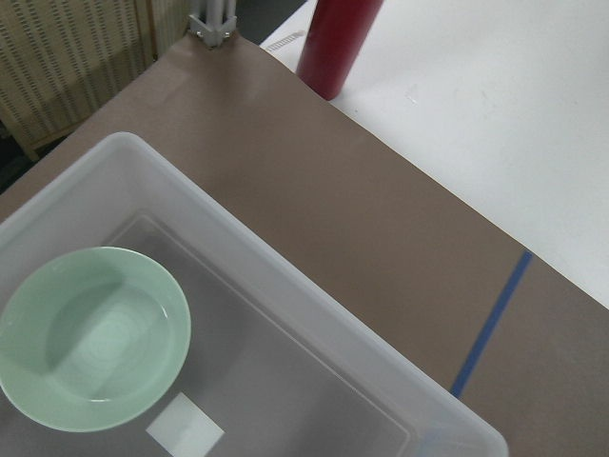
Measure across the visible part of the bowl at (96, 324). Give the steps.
Physical span ≈ 12.2 cm
Opposite edges: (95, 248), (95, 430)
Span in the image = 430 - 248 = 182 px
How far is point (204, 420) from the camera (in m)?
0.330
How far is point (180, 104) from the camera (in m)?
0.409
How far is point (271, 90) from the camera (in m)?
0.435
